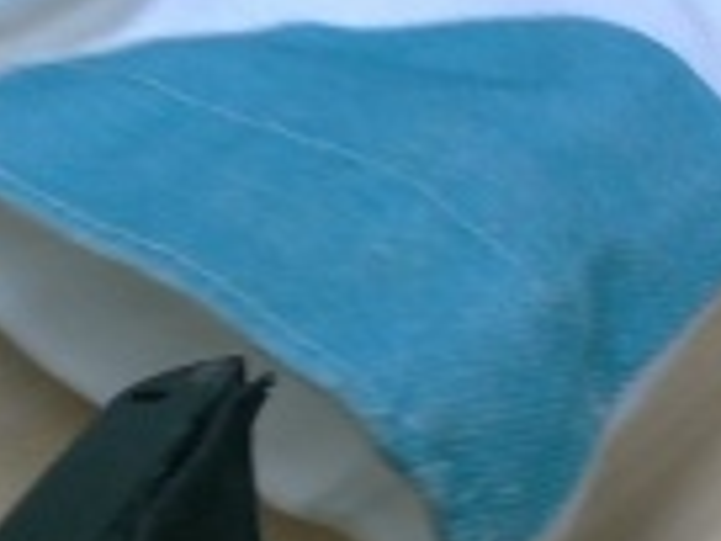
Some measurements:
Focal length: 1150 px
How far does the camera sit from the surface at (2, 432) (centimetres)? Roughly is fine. I'd say 16 cm.
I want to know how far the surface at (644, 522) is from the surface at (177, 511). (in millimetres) Straight line: 96 mm.
